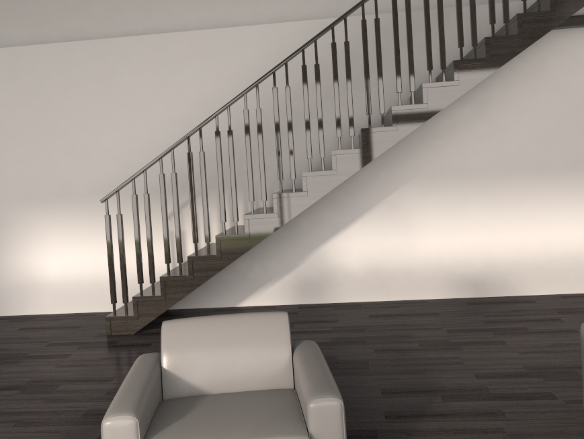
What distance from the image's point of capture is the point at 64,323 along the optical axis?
20.4 ft

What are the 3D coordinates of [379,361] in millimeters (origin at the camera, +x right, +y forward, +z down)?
(639, 4422, 1034)

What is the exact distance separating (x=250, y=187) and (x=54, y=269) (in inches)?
108

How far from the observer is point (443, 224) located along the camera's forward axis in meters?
6.24

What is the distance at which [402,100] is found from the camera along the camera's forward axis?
6.17 meters

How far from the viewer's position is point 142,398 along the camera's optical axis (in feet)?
8.10

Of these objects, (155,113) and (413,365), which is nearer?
(413,365)

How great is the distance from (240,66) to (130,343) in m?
3.03

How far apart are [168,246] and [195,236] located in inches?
10.7

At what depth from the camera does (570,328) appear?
16.3 feet

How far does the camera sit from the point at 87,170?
6.53m

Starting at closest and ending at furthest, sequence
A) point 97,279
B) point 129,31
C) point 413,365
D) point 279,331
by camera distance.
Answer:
point 279,331
point 413,365
point 97,279
point 129,31

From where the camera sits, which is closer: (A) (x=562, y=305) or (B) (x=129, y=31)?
(A) (x=562, y=305)

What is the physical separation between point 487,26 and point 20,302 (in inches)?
232

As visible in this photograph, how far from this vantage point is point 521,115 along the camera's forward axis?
608 centimetres

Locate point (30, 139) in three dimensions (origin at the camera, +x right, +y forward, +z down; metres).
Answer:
(-2.91, 6.56, -0.90)

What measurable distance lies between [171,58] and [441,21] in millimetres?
2875

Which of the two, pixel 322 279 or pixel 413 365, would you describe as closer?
pixel 413 365

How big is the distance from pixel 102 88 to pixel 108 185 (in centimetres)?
106

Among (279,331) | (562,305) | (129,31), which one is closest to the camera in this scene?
(279,331)

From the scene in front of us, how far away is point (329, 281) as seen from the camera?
640 cm

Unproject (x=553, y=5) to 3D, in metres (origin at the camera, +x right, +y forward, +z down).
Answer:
(2.22, 5.02, -1.82)

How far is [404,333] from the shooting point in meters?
5.10
